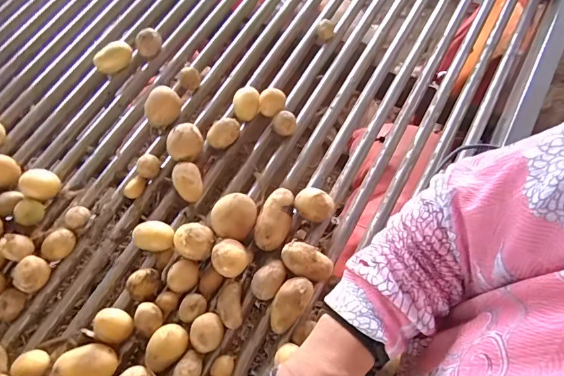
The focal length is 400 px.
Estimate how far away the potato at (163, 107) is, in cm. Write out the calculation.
Endpoints: (162, 85), (162, 128)
Physical size ≈ 5.8 cm
Size in pixels = 128 − 85 = 43 px
Distance from the camera = focal length × physical size / size in pixels = 400 × 5.8 / 43 = 54.0 cm
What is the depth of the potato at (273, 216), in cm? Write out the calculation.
Endpoints: (286, 188), (263, 250)
Physical size ≈ 7.8 cm
Size in pixels = √((286 − 263)² + (250 − 188)²) = 66 px
Distance from the camera = focal length × physical size / size in pixels = 400 × 7.8 / 66 = 47.3 cm
